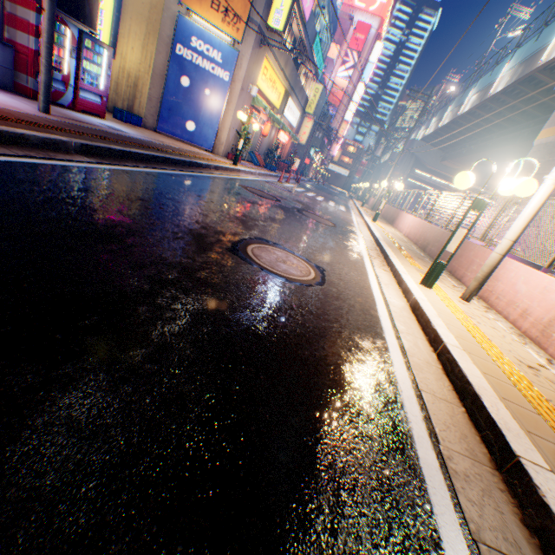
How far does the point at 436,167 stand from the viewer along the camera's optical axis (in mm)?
34719

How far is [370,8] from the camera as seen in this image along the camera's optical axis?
48.9 metres

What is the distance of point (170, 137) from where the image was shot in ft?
43.0

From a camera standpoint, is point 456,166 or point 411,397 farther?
point 456,166

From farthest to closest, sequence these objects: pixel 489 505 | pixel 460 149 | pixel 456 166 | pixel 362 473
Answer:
pixel 456 166 > pixel 460 149 > pixel 489 505 > pixel 362 473

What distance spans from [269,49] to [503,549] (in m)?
18.4

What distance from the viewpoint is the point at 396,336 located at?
10.5 feet

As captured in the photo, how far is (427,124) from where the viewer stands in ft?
109

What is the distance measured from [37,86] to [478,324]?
11171 millimetres

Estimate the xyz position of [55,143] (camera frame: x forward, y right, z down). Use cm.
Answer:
(449, -360, -217)

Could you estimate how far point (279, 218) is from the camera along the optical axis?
6777mm

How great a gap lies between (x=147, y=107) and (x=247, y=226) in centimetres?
1067

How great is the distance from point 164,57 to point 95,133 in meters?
7.63

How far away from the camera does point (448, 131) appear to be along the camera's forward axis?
2686 cm

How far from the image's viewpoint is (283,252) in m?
4.41

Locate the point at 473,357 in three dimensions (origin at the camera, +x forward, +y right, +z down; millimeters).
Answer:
(2916, 2055, 843)

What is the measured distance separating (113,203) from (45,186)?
2.24 ft

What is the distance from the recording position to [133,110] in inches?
475

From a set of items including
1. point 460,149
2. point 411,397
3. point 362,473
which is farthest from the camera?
point 460,149

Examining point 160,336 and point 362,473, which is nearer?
point 362,473

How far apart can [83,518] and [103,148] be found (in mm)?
6178

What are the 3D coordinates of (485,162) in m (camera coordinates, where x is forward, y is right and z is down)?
(26.27, 19.66, -10.88)

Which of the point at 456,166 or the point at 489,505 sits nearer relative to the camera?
the point at 489,505
